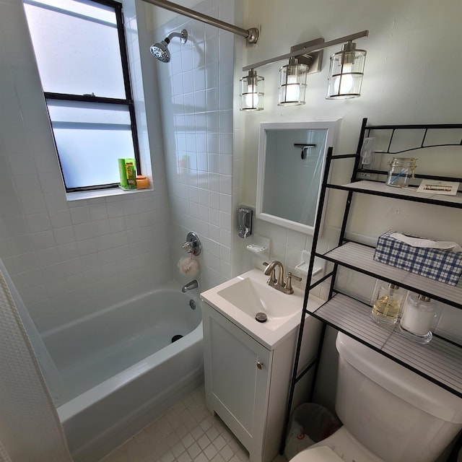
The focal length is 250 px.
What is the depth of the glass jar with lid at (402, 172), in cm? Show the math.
Opposite edges: (387, 172), (414, 172)
Actual size ≈ 8.9 cm
Apparent size = 414 - 387 = 27 px
Depth = focal length × actual size / apparent size = 250 × 8.9 / 27 = 82.4 cm
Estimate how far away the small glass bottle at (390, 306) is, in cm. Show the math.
Opposite edges: (391, 283), (381, 324)
Actual size ≈ 15.4 cm
Apparent size = √((391 - 381)² + (324 - 283)²) = 42 px
Depth = focal length × actual size / apparent size = 250 × 15.4 / 42 = 91.7 cm
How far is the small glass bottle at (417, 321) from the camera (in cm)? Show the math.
Opposite edges: (423, 295), (413, 339)
Actual size ≈ 14.8 cm
Apparent size = √((423 - 413)² + (339 - 295)²) = 45 px
Depth = focal length × actual size / apparent size = 250 × 14.8 / 45 = 82.2 cm
